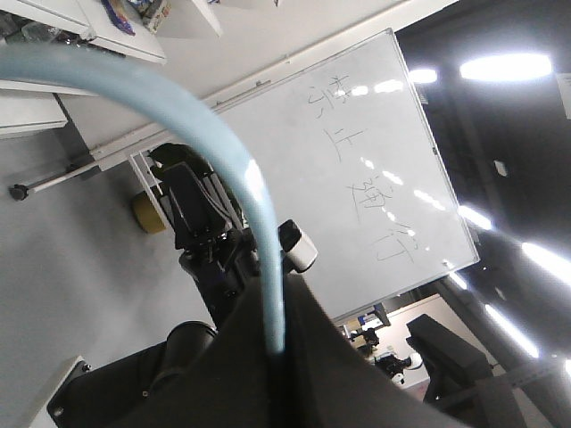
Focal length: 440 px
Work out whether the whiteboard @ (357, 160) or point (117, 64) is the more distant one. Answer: whiteboard @ (357, 160)
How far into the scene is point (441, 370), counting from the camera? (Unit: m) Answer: 1.70
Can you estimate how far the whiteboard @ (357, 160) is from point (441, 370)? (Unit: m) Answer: 0.91
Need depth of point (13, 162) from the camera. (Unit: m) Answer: 1.79
